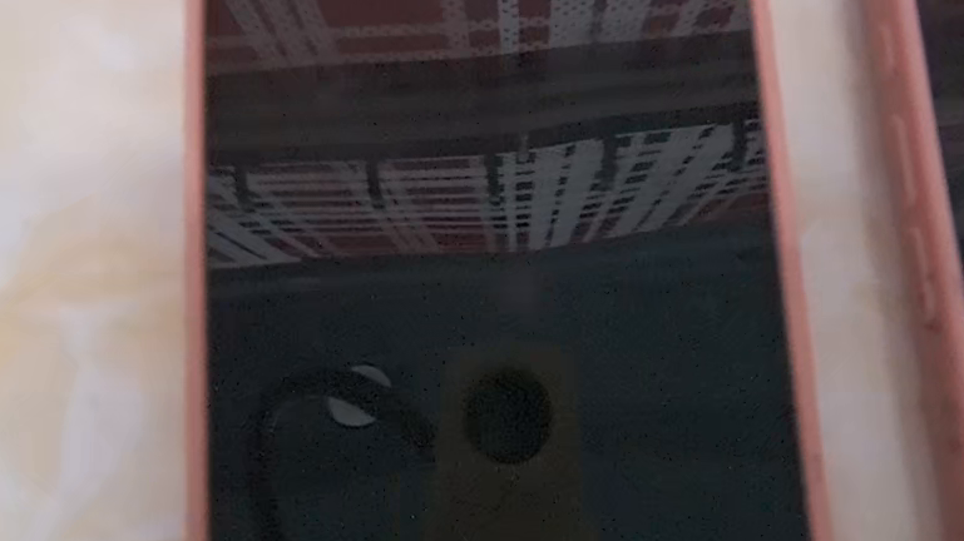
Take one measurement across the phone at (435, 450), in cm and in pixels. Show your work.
Actual size ≈ 7.3 cm
Edges: (195, 454), (810, 445)
Apparent size = √((810 - 195)² + (454 - 445)²) = 615 px
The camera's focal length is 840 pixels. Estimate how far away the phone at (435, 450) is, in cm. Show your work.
Depth = focal length · actual size / apparent size = 840 · 7.3 / 615 = 10.0 cm
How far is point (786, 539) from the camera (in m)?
0.10
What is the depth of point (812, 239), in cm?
11.5
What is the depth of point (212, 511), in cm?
9.8
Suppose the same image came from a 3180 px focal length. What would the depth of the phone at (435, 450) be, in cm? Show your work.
Depth = focal length · actual size / apparent size = 3180 · 7.3 / 615 = 37.7 cm
